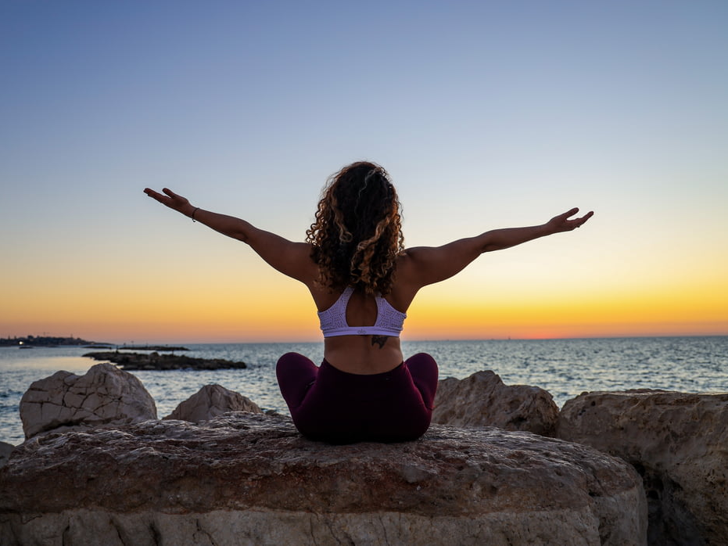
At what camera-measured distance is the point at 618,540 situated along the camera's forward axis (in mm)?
3670

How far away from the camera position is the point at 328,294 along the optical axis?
12.7 feet

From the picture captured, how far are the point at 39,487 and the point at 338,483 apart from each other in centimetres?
193

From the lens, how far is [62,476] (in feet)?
11.9

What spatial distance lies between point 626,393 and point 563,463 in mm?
1928

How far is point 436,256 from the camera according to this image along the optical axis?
157 inches

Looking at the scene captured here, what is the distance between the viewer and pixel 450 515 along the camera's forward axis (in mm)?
3296

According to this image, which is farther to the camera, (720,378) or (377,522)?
(720,378)

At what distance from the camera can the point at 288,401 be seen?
4235mm

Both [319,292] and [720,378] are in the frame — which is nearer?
[319,292]

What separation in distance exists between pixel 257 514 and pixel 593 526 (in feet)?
6.64

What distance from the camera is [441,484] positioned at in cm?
338

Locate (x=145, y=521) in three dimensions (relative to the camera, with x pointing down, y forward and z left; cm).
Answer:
(151, 345, 133)

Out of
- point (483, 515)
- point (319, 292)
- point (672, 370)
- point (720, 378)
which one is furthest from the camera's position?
point (672, 370)

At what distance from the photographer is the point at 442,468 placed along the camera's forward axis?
3509mm

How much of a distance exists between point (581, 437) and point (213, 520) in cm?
337

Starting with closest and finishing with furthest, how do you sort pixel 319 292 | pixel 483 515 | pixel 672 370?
pixel 483 515
pixel 319 292
pixel 672 370

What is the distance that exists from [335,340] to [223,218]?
1.16 metres

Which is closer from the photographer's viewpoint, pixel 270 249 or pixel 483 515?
pixel 483 515

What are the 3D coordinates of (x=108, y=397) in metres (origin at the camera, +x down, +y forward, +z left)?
(2.11, 9.59, 4.33)

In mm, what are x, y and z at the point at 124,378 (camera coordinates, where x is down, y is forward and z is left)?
(1883, 10050, 4249)

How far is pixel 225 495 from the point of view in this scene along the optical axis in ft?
11.2

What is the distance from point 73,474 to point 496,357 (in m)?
67.7
